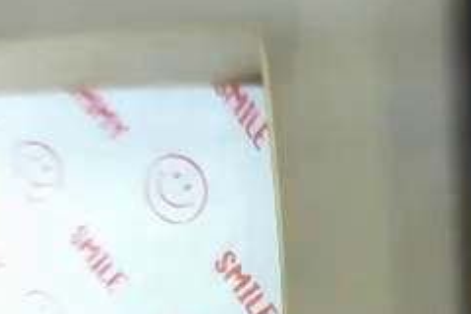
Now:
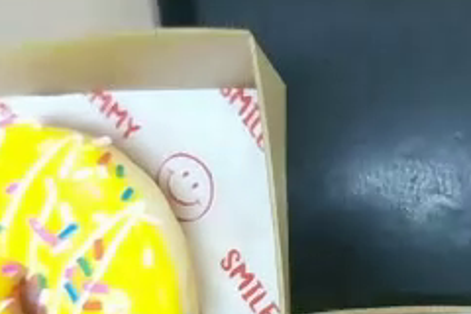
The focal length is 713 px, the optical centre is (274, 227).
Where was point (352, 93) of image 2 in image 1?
out of view
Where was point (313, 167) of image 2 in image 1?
out of view
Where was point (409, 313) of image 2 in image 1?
out of view
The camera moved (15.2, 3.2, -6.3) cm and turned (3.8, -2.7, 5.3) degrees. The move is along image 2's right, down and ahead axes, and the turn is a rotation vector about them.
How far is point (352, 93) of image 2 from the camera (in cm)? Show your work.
In image 1: out of view, so can't triangulate
Depth by eye ≈ 37.9 cm
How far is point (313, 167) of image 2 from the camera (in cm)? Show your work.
In image 1: out of view, so can't triangulate
Depth by eye ≈ 38.4 cm
